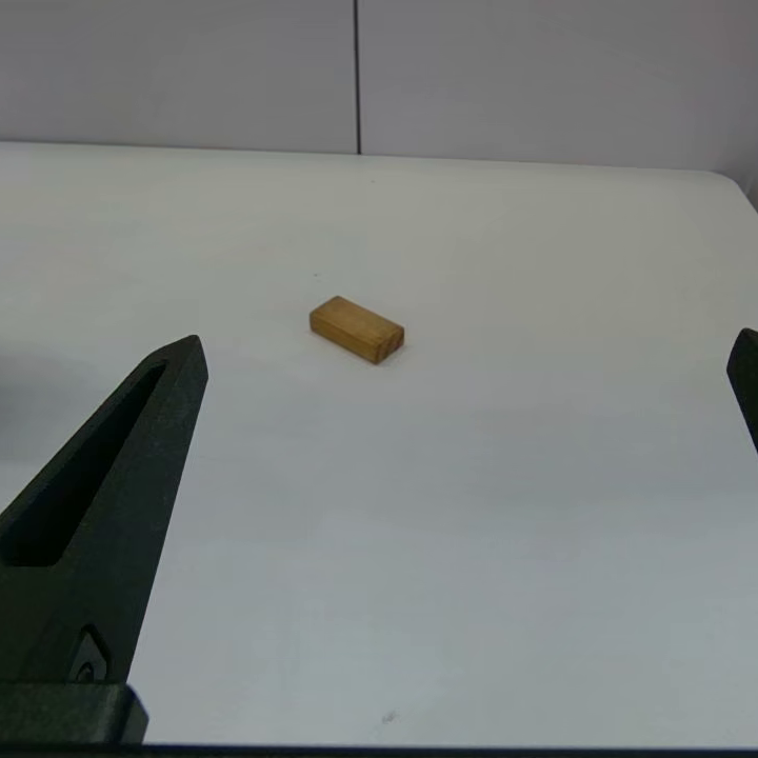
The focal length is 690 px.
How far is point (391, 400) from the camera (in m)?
0.41
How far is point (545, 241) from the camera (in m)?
0.56
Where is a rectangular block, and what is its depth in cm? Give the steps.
Position in the image: (342, 319)
Opposite edges: (316, 308), (396, 348)
Apparent size = sqrt((396 - 316)**2 + (348 - 308)**2) = 89 px
Real size ~ 6.0 cm
Depth = focal length * real size / apparent size = 690 * 6.0 / 89 = 46.5 cm
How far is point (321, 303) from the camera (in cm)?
48.7
